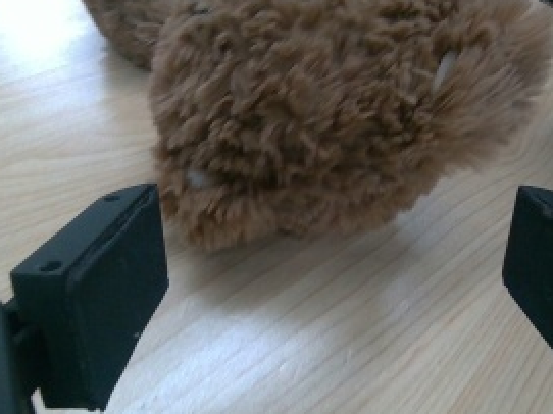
From the viewpoint of this photo, pixel (398, 364) is 17.1 centimeters away.
From the viewpoint of this photo, pixel (21, 374) is 6.2 centimeters away.
From the viewpoint of this photo, pixel (74, 357) is 7.2 centimeters away.
From the viewpoint of this photo, pixel (141, 394) is 15.8 centimeters away.
From the viewpoint of this photo, pixel (315, 278) is 19.1 centimeters away.
From the viewpoint of this photo, pixel (488, 223) is 21.8 centimeters away.
The segment joining pixel (315, 278) and pixel (488, 223) has a length of 9.8 centimeters.
The distance from pixel (172, 402) to pixel (74, 357) is 9.6 centimeters.
